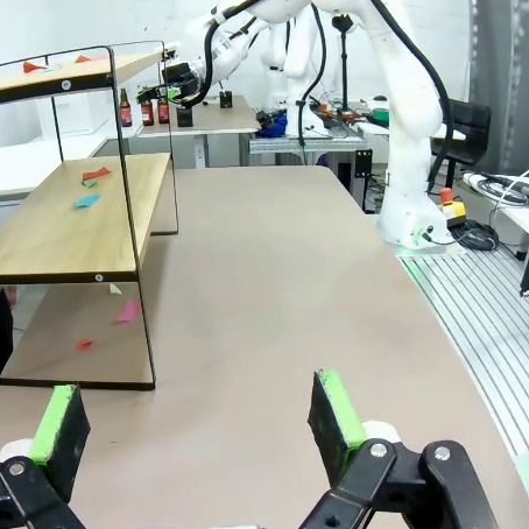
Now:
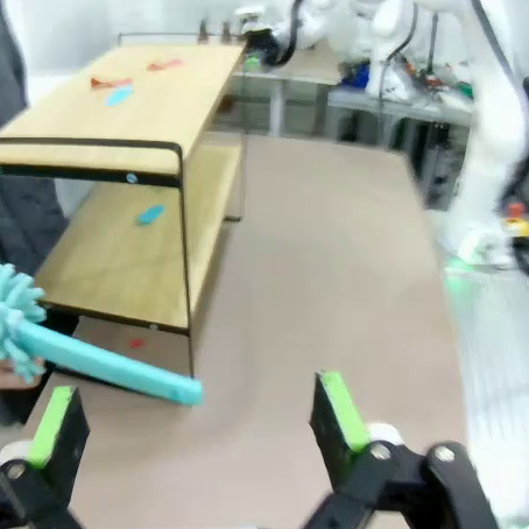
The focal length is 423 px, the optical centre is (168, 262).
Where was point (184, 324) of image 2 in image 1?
[132, 269]
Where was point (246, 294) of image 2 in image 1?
[194, 286]
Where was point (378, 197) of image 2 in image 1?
[310, 198]
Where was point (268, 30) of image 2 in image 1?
[185, 65]
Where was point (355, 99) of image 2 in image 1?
[277, 142]
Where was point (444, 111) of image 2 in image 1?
[365, 138]
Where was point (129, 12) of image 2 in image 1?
hidden
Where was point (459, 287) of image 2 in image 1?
[410, 270]
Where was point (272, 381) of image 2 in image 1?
[238, 355]
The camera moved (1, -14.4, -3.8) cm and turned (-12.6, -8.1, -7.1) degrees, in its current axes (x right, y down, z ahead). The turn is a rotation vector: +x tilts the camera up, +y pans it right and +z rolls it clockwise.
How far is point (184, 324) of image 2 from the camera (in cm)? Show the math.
Same point in image 1: (132, 269)
Lens distortion: small
With the camera's turn undone = (132, 269) rotated by (12.6, 8.1, 7.1) degrees = (197, 174)
Disparity in y = 174 - 324 = -150 px
Pixels from centre = 174 - 262 = -88 px
Depth = (focal length · move down - pixels from centre · move ahead) / disparity = (423 · (-14.4) - (-88) · (-3.8)) / (-150) = (-6091.2 - 334.4) / (-150) = -6425.6 / (-150) = 42.8 cm
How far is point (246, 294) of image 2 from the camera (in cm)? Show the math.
Same point in image 1: (194, 286)
Lens distortion: small
With the camera's turn undone = (194, 286) rotated by (12.6, 8.1, 7.1) degrees = (258, 199)
Disparity in y = 199 - 294 = -95 px
Pixels from centre = 199 - 262 = -63 px
Depth = (focal length · move down - pixels from centre · move ahead) / disparity = (423 · (-14.4) - (-63) · (-3.8)) / (-95) = (-6091.2 - 239.4) / (-95) = -6330.6 / (-95) = 66.6 cm
